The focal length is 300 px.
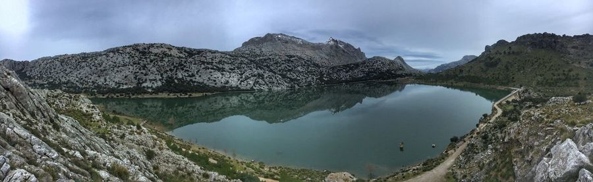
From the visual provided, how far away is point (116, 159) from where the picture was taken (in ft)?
47.4

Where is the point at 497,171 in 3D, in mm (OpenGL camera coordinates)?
(17474, -7007, -26016)

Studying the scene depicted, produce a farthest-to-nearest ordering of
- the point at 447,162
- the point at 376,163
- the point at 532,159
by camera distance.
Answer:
1. the point at 376,163
2. the point at 447,162
3. the point at 532,159

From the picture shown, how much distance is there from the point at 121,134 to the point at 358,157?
113 ft

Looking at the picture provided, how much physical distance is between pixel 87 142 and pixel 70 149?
246 centimetres

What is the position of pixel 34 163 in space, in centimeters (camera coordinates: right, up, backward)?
(-851, -234, -973)

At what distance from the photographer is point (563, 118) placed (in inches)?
899

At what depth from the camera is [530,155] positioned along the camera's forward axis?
21.8m

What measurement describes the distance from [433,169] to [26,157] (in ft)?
123

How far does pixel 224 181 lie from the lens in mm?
22641

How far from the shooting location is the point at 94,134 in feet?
62.6

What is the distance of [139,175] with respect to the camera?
47.8 ft

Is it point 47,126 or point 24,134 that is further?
point 47,126

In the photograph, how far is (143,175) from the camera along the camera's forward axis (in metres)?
14.9

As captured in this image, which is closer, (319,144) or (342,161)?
(342,161)

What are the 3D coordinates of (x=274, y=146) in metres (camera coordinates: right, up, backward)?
(-4.20, -10.46, -56.97)

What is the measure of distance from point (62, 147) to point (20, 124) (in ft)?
5.43

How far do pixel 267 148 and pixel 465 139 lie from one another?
109 ft

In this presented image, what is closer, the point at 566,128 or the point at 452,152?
the point at 566,128

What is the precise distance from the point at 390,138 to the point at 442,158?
20142 mm

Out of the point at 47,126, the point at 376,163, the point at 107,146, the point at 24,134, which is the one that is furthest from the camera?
the point at 376,163

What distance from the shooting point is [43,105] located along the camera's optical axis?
15078mm

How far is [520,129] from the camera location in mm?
28188
